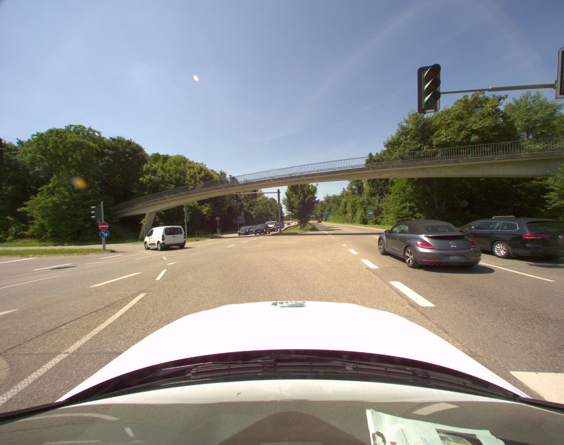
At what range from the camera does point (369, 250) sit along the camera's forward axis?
10.5 m

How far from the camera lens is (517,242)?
7.10 metres

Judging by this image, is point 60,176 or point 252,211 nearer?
point 60,176

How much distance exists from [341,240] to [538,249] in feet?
33.5

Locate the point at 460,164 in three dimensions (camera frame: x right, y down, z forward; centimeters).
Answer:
(1437, -459, 1738)

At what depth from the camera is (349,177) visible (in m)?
21.0

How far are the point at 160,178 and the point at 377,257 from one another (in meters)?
42.3

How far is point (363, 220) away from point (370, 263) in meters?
43.6

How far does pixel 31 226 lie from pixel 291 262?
49.4 m

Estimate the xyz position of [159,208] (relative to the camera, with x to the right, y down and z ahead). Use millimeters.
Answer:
(-19186, -1900, 32001)

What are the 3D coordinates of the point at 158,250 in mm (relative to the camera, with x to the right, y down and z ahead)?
(-10146, 2269, 16801)

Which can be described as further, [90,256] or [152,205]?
[152,205]

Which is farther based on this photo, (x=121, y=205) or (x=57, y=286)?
(x=121, y=205)

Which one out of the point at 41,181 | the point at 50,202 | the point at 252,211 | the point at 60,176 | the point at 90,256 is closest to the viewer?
the point at 90,256

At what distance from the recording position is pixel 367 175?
20.3m

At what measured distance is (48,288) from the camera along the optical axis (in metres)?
5.96

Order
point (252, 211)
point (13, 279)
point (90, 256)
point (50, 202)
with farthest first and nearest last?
point (252, 211), point (50, 202), point (90, 256), point (13, 279)

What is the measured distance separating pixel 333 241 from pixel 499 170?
14115 millimetres

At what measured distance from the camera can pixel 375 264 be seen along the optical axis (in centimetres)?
717

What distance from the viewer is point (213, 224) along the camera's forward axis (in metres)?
49.9

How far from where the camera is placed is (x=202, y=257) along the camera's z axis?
1018 centimetres

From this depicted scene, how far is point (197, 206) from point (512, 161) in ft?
148

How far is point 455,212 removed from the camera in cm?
2796
